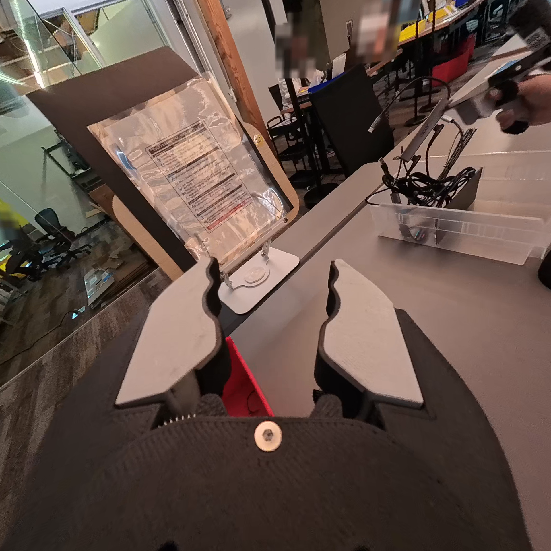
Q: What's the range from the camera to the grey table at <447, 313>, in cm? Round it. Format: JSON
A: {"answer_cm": 38}
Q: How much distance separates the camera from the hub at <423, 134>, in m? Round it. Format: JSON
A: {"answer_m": 0.46}
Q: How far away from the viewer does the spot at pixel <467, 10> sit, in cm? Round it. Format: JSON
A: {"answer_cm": 292}
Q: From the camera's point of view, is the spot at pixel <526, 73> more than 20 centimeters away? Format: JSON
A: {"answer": true}
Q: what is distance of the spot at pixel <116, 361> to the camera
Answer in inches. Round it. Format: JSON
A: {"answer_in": 3}
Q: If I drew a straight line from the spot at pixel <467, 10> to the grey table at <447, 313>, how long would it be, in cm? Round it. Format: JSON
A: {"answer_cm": 475}
